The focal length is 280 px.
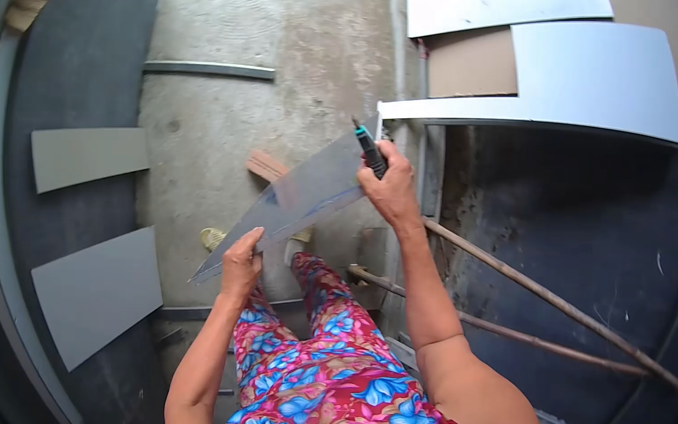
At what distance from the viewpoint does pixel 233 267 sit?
42.6cm

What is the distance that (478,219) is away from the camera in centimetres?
131.9

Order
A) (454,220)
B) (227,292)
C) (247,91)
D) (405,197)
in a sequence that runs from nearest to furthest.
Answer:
(405,197)
(227,292)
(247,91)
(454,220)

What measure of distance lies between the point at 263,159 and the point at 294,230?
0.61 m

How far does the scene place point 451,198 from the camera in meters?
1.45

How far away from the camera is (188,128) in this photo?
930 mm

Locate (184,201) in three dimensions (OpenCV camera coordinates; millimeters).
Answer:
(-620, -36, 995)

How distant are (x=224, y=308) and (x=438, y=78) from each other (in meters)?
1.05

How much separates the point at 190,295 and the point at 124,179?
561mm

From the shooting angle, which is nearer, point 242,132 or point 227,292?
point 227,292

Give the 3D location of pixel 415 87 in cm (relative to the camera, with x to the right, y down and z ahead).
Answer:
(31.4, -48.9, 100.2)

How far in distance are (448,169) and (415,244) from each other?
49.88 inches

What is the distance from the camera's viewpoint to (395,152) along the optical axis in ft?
1.18

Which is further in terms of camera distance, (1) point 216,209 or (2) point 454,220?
(2) point 454,220

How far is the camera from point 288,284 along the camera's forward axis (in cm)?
113.8

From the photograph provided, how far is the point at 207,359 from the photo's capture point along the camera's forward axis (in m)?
0.34

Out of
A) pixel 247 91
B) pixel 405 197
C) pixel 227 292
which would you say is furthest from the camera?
pixel 247 91

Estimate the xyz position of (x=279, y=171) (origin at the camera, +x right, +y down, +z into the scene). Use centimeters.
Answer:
(-22.0, -14.9, 101.3)

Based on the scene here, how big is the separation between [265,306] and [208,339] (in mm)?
326

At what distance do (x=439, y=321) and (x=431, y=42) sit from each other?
40.44 inches

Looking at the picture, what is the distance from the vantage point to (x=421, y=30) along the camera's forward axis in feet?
2.92

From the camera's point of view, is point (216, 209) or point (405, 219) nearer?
point (405, 219)

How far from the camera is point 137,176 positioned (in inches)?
34.56
